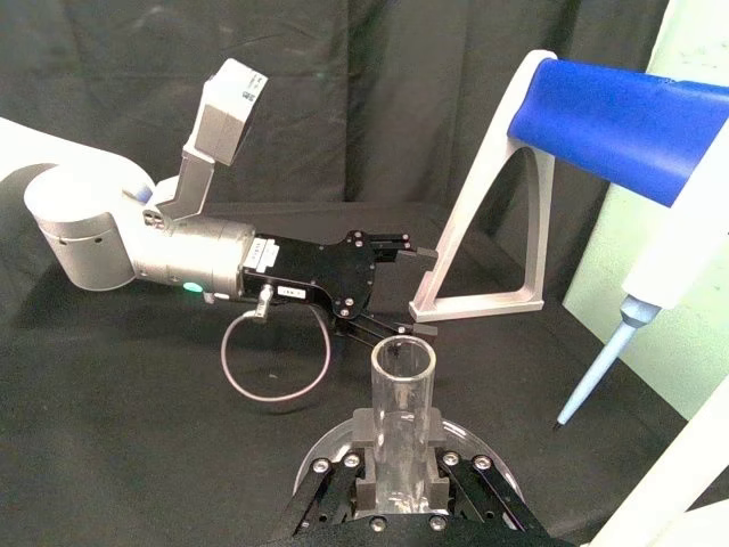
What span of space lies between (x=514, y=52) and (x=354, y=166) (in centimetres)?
31.4

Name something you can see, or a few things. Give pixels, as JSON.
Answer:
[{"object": "tube", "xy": [401, 414]}]

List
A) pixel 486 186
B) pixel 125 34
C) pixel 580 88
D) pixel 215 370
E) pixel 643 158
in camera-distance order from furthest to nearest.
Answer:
pixel 125 34 → pixel 486 186 → pixel 215 370 → pixel 580 88 → pixel 643 158

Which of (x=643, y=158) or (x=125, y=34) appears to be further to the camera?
(x=125, y=34)

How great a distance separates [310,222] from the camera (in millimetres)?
716

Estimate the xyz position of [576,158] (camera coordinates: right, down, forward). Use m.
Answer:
(0.161, -0.087, 0.336)

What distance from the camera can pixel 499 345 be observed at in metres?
0.48

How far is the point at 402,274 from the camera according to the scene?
23.02 inches

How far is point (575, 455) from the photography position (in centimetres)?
36.4

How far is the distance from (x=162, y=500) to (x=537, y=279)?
431 millimetres

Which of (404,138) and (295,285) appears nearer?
(295,285)

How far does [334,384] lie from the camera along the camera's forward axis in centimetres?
40.1

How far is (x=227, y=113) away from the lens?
227 millimetres

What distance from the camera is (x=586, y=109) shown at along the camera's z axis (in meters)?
0.33

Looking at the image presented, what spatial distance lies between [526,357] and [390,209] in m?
0.40

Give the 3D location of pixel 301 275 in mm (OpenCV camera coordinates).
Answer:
(-46, 1, 334)

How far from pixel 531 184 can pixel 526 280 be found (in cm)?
13.3

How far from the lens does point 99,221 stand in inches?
12.10
